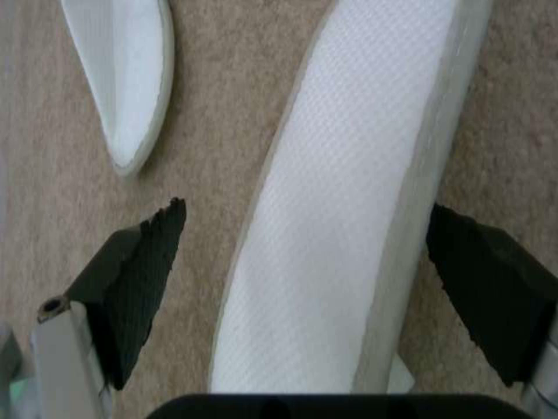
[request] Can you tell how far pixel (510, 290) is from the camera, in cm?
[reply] Roughly 7.8 centimetres.
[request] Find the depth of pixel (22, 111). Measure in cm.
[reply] 49.3 centimetres from the camera.
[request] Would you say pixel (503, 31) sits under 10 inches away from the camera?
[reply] yes
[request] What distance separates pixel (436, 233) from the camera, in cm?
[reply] Around 10.9 centimetres.
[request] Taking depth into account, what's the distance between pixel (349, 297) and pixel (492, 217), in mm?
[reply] Estimated: 72 millimetres.
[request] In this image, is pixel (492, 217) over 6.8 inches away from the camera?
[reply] no
